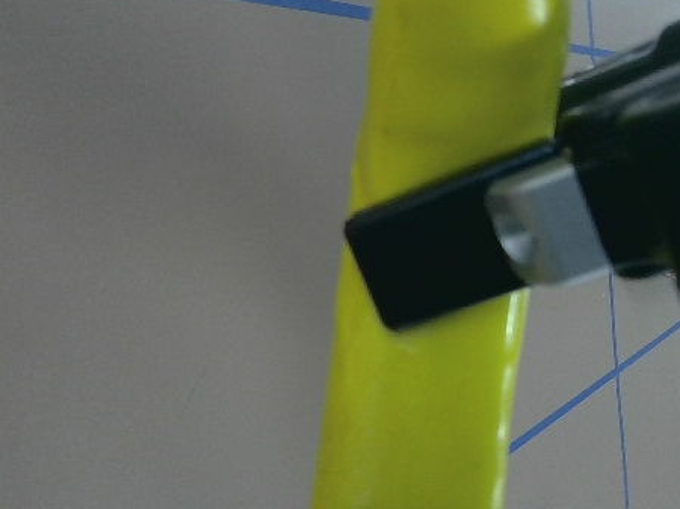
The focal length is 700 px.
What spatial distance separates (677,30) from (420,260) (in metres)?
0.070

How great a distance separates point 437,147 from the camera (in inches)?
4.86

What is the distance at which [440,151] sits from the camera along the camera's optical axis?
0.405 feet

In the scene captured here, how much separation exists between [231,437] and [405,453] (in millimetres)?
317

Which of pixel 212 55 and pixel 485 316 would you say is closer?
pixel 485 316

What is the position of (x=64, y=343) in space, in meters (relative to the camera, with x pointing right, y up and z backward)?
(-0.137, -0.044, -0.347)

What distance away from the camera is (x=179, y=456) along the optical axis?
15.67 inches

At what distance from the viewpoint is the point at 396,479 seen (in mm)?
130

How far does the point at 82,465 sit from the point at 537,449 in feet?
1.674

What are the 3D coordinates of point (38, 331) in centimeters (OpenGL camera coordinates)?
(-14.6, -3.7, -33.7)

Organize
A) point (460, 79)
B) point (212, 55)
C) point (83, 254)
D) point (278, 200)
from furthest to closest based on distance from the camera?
point (278, 200), point (212, 55), point (83, 254), point (460, 79)

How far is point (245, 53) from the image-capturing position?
1.438 ft

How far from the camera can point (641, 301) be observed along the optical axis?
960mm

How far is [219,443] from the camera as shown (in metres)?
0.420

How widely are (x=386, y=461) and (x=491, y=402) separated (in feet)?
0.073

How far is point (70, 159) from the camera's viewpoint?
0.350 metres

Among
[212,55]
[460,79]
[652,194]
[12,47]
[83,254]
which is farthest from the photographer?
[212,55]

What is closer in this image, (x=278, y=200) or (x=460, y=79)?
(x=460, y=79)

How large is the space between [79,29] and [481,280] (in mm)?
309

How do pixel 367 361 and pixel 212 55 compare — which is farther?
pixel 212 55

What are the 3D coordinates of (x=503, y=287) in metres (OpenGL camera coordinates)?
(0.027, -0.005, -0.115)

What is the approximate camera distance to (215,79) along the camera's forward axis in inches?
16.52

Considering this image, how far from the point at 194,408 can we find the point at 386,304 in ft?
1.015
